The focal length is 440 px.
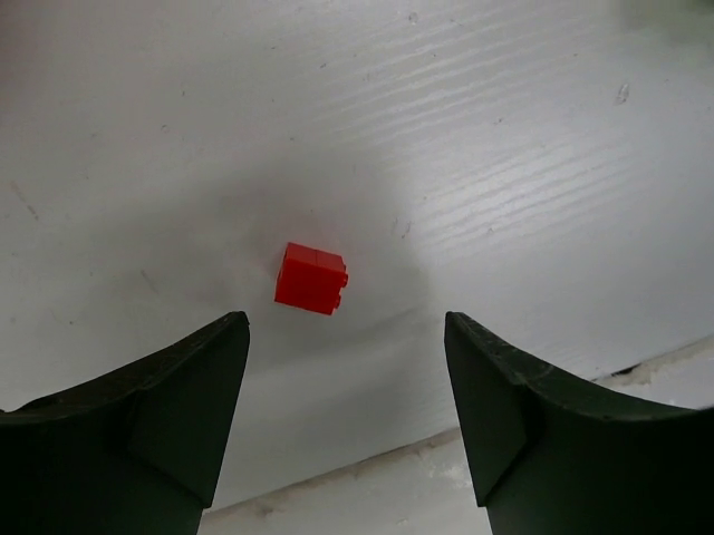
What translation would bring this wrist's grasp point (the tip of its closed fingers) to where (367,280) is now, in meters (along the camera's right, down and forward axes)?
(0.008, -0.014, 0.008)

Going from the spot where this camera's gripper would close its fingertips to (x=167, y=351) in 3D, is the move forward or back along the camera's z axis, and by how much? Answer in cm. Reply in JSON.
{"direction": "back", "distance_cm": 4.4}

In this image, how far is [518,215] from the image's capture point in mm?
155

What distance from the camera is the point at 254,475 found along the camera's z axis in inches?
7.38

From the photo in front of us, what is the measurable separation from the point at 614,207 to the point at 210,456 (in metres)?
0.158

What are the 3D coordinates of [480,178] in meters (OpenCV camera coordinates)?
(0.041, -0.032, 0.148)

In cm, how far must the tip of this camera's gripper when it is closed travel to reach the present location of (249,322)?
3.6

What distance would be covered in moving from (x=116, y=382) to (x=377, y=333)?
0.098m

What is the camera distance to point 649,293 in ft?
0.576

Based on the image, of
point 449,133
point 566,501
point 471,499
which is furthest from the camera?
point 471,499

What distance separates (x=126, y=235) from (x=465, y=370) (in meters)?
0.114

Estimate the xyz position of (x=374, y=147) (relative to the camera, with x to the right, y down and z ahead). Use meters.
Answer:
(0.004, -0.040, 0.140)

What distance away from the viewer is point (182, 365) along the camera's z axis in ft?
0.323

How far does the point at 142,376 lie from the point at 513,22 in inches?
5.48

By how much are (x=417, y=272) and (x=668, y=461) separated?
115 millimetres

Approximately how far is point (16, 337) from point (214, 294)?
7.0cm

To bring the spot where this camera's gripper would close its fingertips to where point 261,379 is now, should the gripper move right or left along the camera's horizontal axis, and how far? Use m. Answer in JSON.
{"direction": "left", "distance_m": 0.032}

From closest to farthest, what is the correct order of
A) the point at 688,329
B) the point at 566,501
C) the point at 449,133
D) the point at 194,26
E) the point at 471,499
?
the point at 566,501 → the point at 194,26 → the point at 449,133 → the point at 688,329 → the point at 471,499

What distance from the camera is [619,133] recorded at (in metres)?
0.148

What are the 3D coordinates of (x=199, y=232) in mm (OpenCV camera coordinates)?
(-53, -14, 143)

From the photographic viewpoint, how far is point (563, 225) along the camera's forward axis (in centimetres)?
15.9

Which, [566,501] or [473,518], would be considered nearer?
[566,501]

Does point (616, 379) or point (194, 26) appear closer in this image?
point (194, 26)

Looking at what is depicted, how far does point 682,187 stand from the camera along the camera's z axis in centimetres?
15.9

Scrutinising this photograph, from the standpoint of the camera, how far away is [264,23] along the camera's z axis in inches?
4.82

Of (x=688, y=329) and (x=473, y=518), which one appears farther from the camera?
(x=473, y=518)

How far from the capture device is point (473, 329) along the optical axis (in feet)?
0.404
